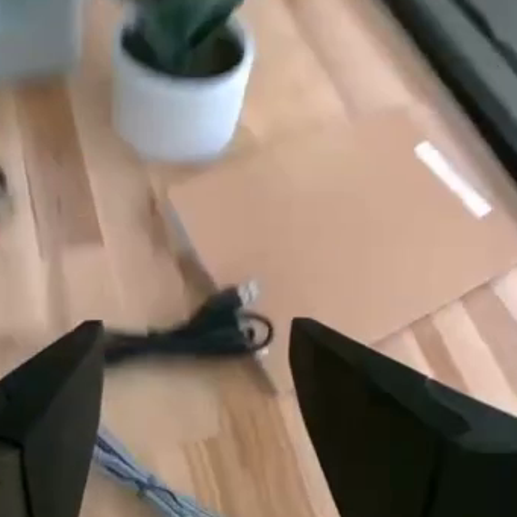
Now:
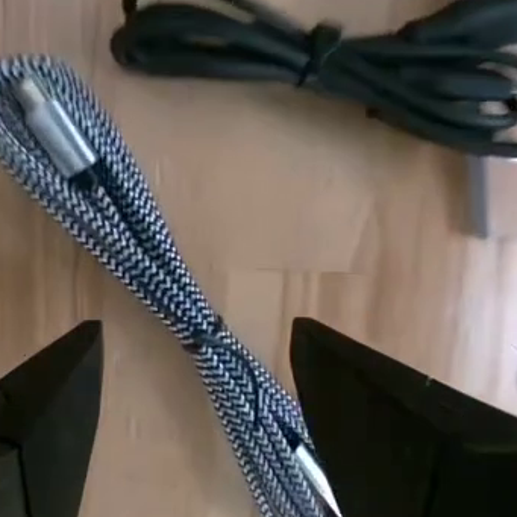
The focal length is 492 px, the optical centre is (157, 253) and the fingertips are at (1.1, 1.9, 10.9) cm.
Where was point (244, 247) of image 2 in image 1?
[158, 439]
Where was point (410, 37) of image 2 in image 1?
[194, 320]
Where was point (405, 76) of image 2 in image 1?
[202, 334]
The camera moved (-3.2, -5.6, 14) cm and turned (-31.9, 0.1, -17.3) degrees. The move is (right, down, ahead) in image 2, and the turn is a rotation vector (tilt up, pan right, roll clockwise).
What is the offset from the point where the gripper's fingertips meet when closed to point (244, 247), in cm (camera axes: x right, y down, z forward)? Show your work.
Same point in image 1: (158, 439)
Lens distortion: small
With the camera's turn undone = (158, 439) rotated by (31.9, -0.1, 17.3) degrees = (145, 152)
Shift in x = 145 − 244 = -99 px
Pixels from centre = 145 − 157 = -12 px
Depth = (focal length × move right − pixels from centre × move ahead) / shift = (492 × (-3.2) − (-12) × 14) / (-99) = (-1574.4 − (-168)) / (-99) = -1406.4 / (-99) = 14.2 cm
Right of the camera = (x − centre x) × depth / focal length = (244 − 157) × 14.2 / 492 = 2.5 cm
Down from the camera = (y − centre y) × depth / focal length = (247 − 253) × 14.2 / 492 = -0.2 cm
Offset = (right, down, depth) − fingertips = (2.5, -0.2, 14.2) − (1.1, 1.9, 10.9) = (1.4, -2.1, 3.3) cm
Between the fingers? no
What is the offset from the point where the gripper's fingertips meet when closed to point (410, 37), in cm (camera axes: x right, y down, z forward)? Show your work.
Same point in image 1: (194, 320)
Lens distortion: small
With the camera's turn undone = (194, 320) rotated by (31.9, -0.1, 17.3) degrees = (217, 46)
Shift in x = 217 − 410 = -193 px
Pixels from centre = 217 − 157 = 60 px
Depth = (focal length × move right − pixels from centre × move ahead) / shift = (492 × (-3.2) − 60 × 14) / (-193) = (-1574.4 − 840) / (-193) = -2414.4 / (-193) = 12.5 cm
Right of the camera = (x − centre x) × depth / focal length = (410 − 157) × 12.5 / 492 = 6.4 cm
Down from the camera = (y − centre y) × depth / focal length = (37 − 253) × 12.5 / 492 = -5.5 cm
Offset = (right, down, depth) − fingertips = (6.4, -5.5, 12.5) − (1.1, 1.9, 10.9) = (5.3, -7.4, 1.6) cm
Between the fingers? no
